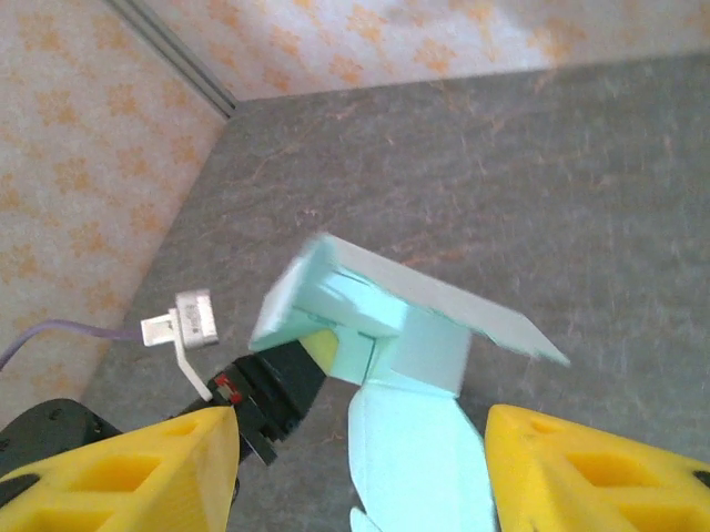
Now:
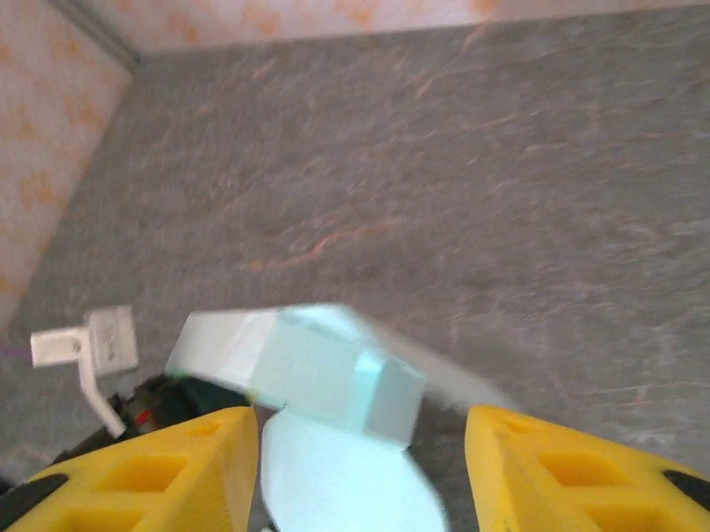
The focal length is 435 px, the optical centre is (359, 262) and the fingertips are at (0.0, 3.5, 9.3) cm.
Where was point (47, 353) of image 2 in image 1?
[153, 335]
